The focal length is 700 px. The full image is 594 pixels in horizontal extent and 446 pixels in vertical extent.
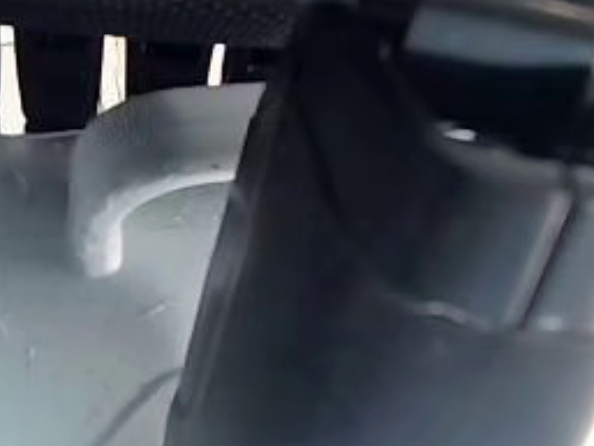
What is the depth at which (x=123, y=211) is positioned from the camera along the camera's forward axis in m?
0.101

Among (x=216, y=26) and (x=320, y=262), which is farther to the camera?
(x=216, y=26)

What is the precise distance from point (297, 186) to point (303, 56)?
0.036ft

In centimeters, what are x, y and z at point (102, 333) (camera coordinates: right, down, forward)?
(-2.9, 1.6, 10.1)

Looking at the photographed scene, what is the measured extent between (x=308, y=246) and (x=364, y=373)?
0.035 ft

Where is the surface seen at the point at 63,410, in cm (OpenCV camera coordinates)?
(-3.4, 2.7, 9.8)

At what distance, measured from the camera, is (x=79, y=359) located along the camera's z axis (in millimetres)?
99

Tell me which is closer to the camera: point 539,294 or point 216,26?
point 539,294

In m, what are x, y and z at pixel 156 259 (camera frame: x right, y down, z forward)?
(-0.022, 0.006, 0.104)

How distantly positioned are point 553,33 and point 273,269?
1.10 inches

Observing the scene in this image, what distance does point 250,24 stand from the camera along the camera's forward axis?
8.5 cm

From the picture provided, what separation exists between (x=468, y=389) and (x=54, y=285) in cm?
6.6

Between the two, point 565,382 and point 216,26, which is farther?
point 216,26

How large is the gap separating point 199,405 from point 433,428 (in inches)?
0.90

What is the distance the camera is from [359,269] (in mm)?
53

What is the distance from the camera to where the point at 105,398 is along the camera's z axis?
0.099 metres

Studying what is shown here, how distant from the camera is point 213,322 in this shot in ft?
0.220

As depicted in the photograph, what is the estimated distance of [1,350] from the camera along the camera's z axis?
0.315 ft

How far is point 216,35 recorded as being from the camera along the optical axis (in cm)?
9.3

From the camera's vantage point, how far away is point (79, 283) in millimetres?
101
